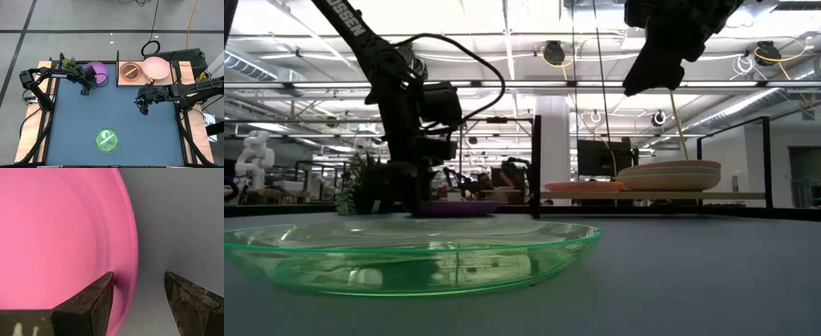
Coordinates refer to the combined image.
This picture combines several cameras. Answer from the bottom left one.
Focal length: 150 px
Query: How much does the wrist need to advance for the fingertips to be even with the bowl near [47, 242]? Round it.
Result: I'd say 2 centimetres.
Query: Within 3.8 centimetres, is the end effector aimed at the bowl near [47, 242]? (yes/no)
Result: No.
